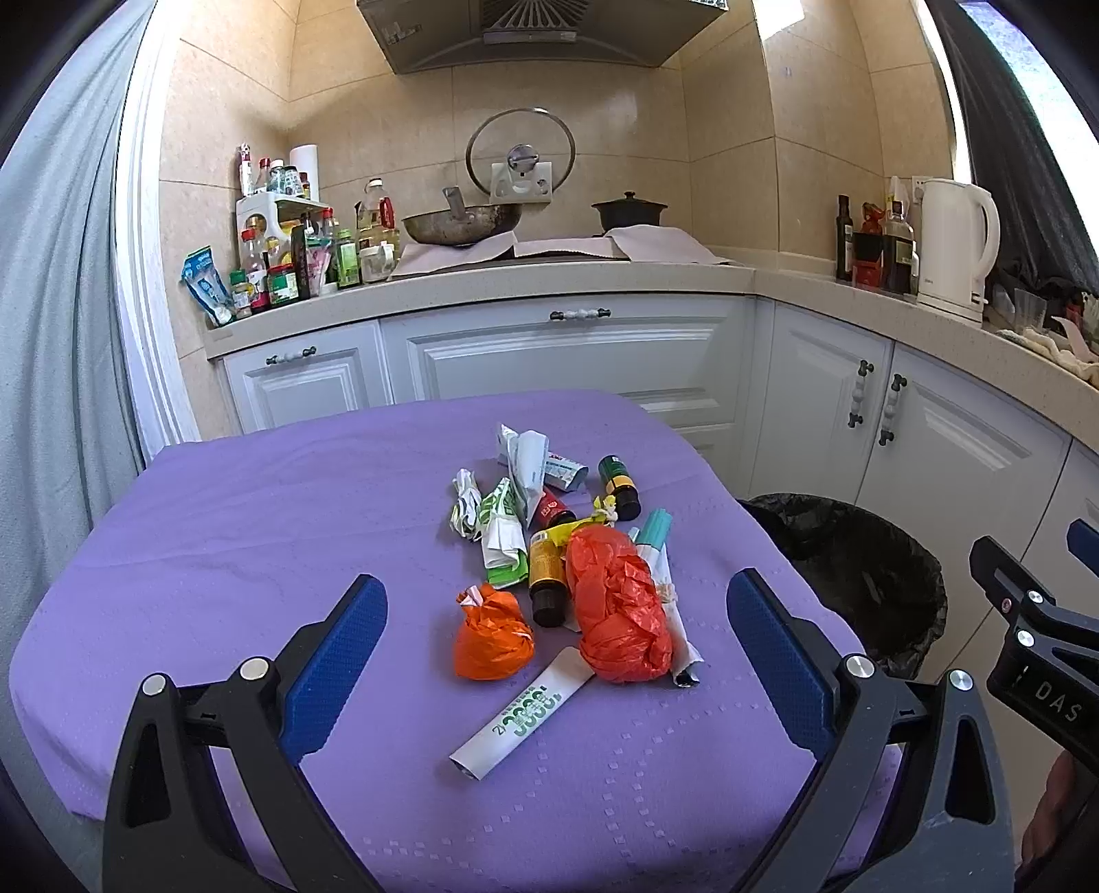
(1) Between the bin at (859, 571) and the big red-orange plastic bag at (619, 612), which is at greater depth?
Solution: the bin
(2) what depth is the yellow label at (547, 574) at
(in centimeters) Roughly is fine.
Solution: 25 centimeters
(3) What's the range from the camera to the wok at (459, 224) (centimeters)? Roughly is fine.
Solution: 83 centimeters
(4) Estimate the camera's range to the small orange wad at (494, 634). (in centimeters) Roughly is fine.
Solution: 19 centimeters
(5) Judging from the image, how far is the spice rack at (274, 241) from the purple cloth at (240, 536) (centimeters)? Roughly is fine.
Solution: 82 centimeters
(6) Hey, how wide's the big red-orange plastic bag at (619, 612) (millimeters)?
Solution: 43 millimeters
